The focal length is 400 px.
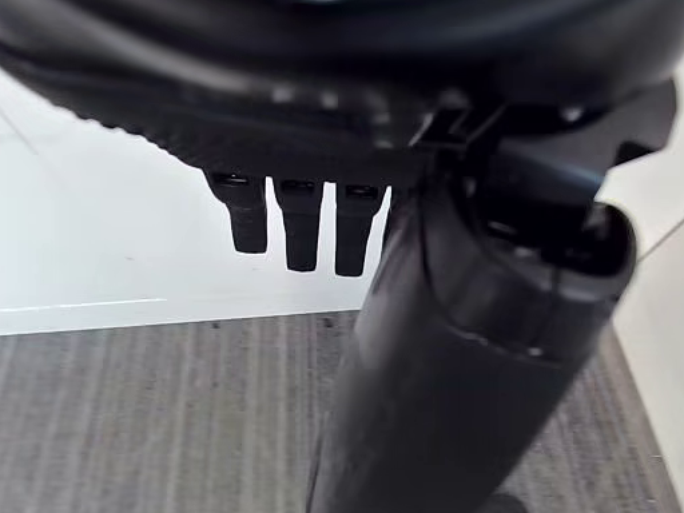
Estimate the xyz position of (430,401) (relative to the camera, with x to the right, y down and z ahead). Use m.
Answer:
(0.015, 0.024, 0.066)

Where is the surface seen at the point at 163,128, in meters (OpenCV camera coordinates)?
(-0.028, -0.020, 0.066)

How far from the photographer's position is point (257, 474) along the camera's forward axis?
0.624 meters

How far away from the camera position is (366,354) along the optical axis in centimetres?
7.4

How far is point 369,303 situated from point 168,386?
0.723 meters

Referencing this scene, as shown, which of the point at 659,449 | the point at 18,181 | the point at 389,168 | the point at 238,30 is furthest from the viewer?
the point at 659,449

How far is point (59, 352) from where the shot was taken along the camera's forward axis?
0.730 meters

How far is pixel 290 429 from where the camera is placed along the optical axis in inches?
25.89

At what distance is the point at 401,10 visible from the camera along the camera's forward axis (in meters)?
0.045

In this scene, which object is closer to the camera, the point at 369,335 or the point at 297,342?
the point at 369,335

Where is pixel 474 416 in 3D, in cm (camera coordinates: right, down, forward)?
(2.2, 2.7, 6.5)

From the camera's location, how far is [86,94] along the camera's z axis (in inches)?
2.34

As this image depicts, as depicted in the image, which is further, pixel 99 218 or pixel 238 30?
pixel 99 218

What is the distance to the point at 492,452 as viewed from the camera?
72 millimetres

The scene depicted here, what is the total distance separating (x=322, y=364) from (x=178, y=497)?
0.975 ft

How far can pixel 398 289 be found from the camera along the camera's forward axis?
0.065m

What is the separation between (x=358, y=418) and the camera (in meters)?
0.075

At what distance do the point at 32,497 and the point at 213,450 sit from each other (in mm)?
272

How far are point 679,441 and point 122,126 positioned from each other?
2.742 feet

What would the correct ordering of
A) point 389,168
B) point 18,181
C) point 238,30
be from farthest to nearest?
point 18,181 → point 389,168 → point 238,30

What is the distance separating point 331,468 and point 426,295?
0.169 ft

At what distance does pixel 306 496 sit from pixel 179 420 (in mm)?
243

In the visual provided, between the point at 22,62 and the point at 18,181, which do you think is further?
the point at 18,181
